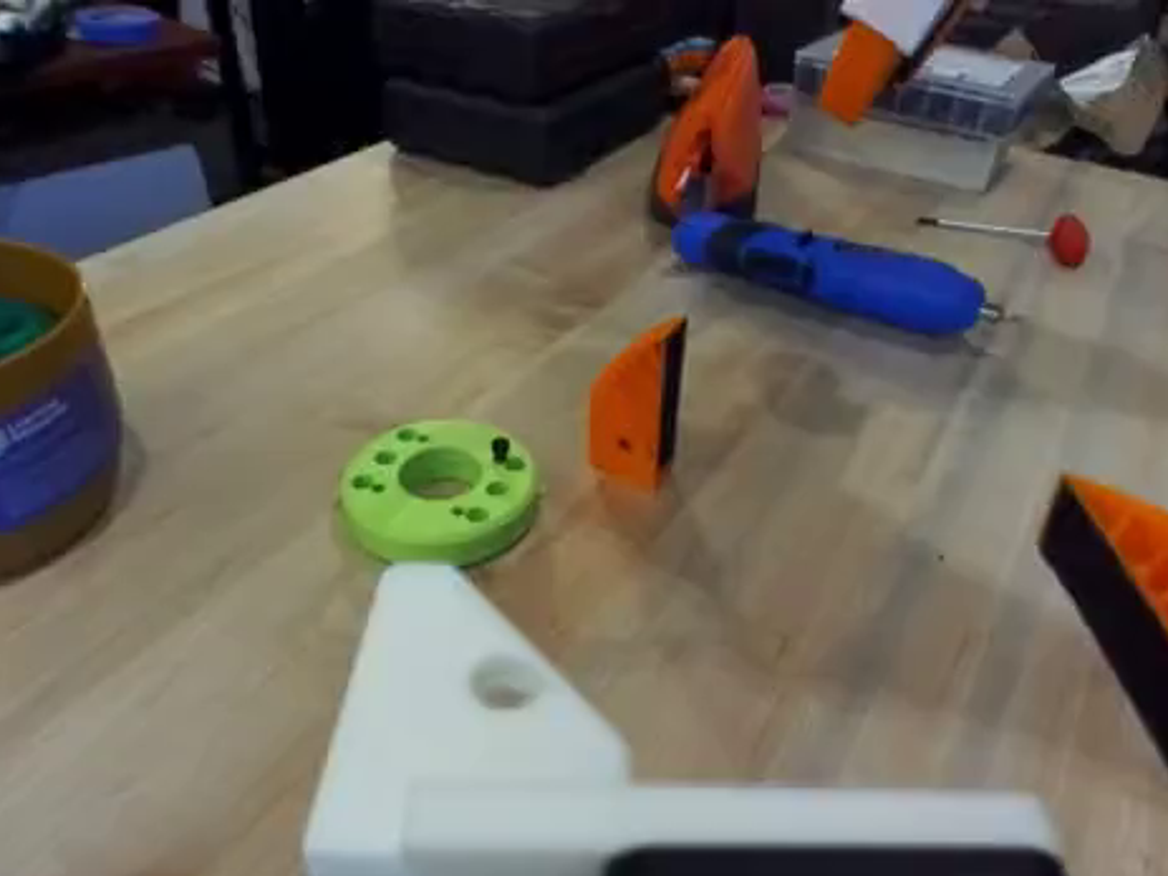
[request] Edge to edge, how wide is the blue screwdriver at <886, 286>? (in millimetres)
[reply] 41 mm
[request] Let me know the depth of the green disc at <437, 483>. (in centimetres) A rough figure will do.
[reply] Estimated at 44 cm.
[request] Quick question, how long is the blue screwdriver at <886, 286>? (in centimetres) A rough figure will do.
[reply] close to 22 cm
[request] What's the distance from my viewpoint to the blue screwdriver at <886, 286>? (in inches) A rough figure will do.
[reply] It's 22 in away.
